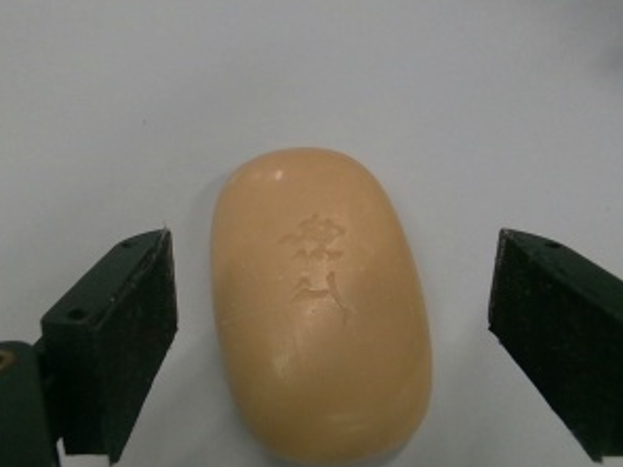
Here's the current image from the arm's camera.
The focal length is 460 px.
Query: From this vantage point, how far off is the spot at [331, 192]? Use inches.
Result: 5 in
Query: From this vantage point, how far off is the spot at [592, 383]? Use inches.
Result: 3 in
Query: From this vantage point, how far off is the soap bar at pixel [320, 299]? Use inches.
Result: 5 in
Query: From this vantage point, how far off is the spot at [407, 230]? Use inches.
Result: 6 in
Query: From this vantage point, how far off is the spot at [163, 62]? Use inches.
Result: 7 in
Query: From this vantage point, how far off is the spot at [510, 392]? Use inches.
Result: 5 in
